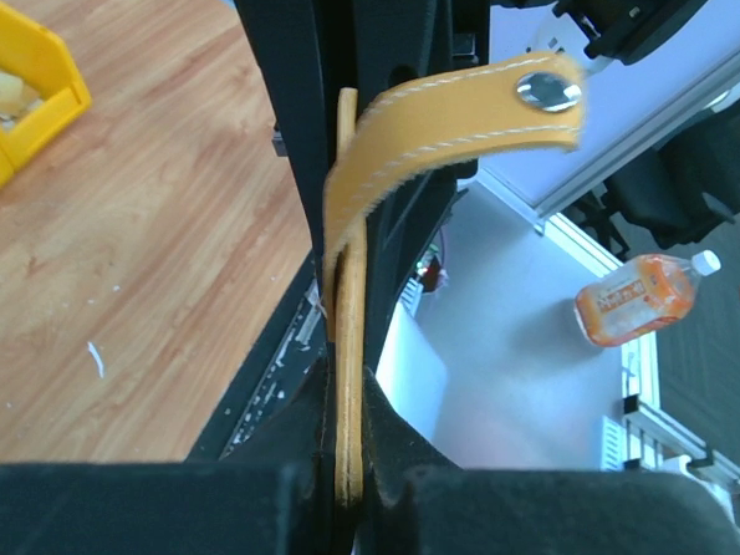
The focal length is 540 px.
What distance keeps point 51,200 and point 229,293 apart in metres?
0.188

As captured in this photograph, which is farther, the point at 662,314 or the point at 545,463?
the point at 662,314

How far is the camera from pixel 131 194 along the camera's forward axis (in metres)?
0.544

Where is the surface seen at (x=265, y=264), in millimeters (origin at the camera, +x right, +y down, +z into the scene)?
(-117, -14, 595)

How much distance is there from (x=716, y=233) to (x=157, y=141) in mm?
4142

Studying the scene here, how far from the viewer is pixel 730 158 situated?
7.478ft

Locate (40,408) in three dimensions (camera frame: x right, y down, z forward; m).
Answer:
(-0.261, 0.104, 0.409)

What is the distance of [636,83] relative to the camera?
77.3 cm

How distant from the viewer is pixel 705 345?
291.5 cm

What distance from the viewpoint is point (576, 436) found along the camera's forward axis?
740mm

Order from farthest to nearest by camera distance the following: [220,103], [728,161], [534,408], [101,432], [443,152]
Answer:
[728,161]
[534,408]
[220,103]
[101,432]
[443,152]

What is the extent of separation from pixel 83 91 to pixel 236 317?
10.76 inches

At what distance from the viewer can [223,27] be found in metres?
0.747

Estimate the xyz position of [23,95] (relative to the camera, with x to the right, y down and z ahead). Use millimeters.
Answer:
(-342, -180, 513)

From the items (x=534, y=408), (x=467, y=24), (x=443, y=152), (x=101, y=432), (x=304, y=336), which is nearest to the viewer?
(x=443, y=152)

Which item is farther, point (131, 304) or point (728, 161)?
point (728, 161)

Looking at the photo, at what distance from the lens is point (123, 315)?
480 millimetres

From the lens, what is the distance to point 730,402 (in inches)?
108.58

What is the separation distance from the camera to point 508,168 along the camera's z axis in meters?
0.926

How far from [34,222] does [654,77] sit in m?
0.790

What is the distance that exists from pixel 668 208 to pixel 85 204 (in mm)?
2369

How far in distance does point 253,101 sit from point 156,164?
188 millimetres

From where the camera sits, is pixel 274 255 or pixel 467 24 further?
pixel 274 255
